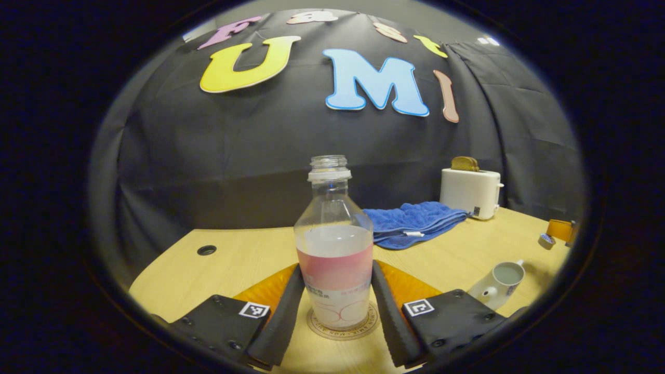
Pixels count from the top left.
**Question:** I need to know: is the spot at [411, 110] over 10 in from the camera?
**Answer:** yes

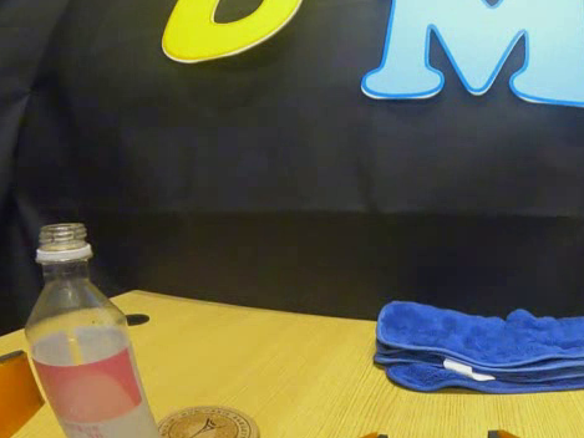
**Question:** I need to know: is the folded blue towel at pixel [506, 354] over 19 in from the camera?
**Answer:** no

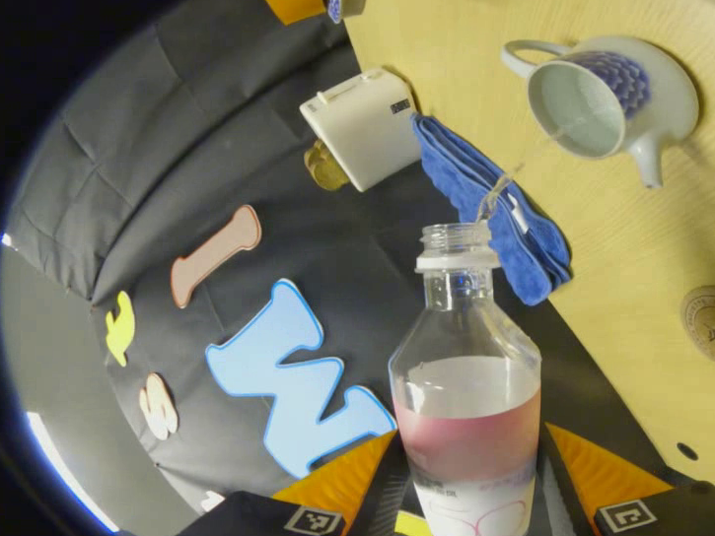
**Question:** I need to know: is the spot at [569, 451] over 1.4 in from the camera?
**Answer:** yes

